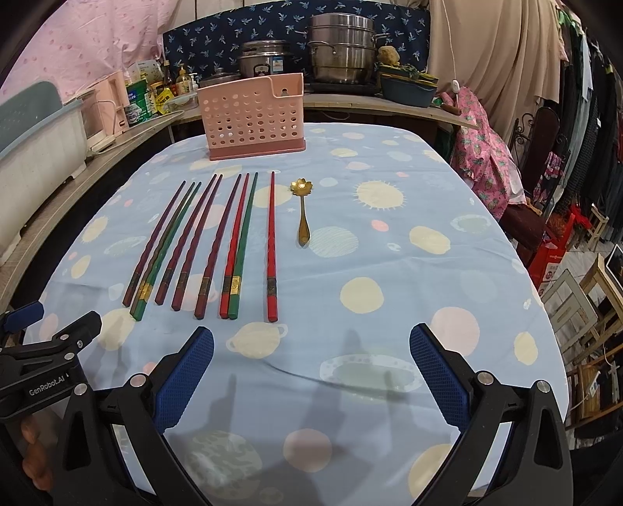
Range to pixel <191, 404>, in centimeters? 13.0 cm
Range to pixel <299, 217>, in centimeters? 26.5 cm
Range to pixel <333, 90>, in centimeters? 76.1 cm
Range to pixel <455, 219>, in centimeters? 25.9 cm
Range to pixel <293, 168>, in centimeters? 34.8 cm
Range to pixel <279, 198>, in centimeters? 29.2 cm
